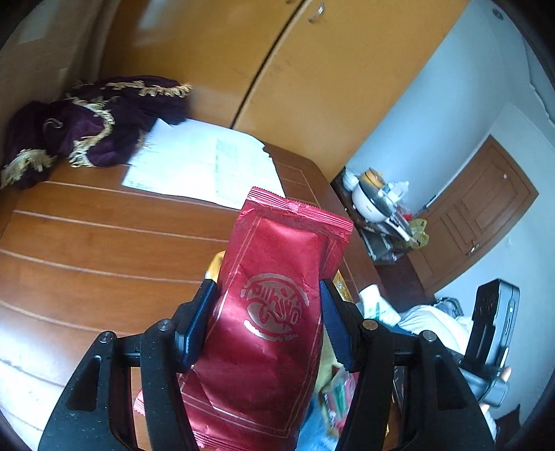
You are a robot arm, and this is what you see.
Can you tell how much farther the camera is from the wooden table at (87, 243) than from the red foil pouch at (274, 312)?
Around 8.7 cm, I think.
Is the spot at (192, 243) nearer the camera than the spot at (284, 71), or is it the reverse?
Closer: the spot at (192, 243)
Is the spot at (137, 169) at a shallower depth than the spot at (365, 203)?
Yes.
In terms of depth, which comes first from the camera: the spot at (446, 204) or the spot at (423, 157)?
It looks like the spot at (423, 157) is nearer.
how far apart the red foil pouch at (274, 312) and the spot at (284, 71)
About 53.1 cm, straight-line.
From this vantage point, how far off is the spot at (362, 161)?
It's 145.9 cm away.
